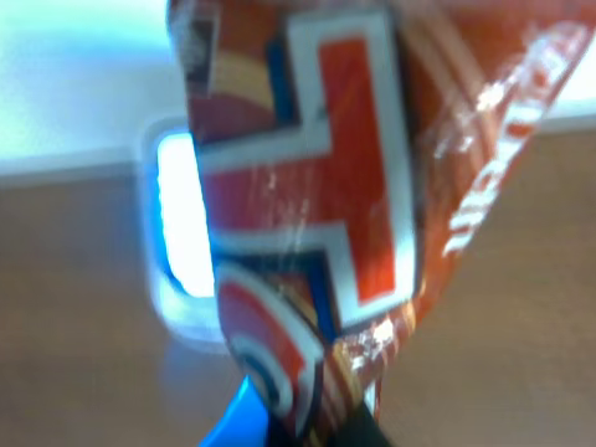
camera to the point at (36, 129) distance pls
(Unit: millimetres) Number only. 284
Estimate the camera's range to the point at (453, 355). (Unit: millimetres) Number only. 246
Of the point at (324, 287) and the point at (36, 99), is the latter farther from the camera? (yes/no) Yes
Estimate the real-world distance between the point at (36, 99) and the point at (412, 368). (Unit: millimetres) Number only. 289
